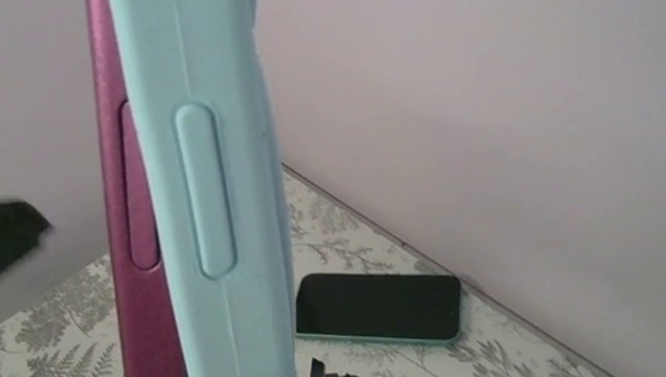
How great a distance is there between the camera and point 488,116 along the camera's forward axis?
1.356 feet

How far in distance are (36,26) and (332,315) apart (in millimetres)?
392

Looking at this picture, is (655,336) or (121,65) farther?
(655,336)

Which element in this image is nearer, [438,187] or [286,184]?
[438,187]

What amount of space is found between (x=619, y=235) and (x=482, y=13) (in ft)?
0.52

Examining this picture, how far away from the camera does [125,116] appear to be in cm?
6.0

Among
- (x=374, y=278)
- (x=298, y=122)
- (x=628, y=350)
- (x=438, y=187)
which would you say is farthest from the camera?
(x=298, y=122)

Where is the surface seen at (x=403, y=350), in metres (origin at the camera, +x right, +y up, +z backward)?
(0.057, -0.134, -0.505)

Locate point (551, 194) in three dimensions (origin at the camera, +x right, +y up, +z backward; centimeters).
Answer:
(14.2, -0.4, -41.0)

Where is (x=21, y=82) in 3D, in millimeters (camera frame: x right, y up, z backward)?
(-307, 104, -577)

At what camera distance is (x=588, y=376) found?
46.3 cm

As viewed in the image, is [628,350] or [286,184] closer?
[628,350]

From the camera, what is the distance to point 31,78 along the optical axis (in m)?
0.58

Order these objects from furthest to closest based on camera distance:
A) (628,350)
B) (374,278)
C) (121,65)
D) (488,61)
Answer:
(374,278)
(628,350)
(488,61)
(121,65)

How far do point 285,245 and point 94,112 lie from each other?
25.06 inches

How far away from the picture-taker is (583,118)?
0.35 m

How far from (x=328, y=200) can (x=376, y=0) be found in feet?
0.88

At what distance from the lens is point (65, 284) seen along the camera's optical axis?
63.1 cm

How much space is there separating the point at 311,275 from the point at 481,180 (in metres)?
0.20

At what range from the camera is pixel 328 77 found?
1.775ft

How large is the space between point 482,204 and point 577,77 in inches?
5.99

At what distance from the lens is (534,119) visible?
15.10 inches

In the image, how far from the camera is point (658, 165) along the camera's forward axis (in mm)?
334
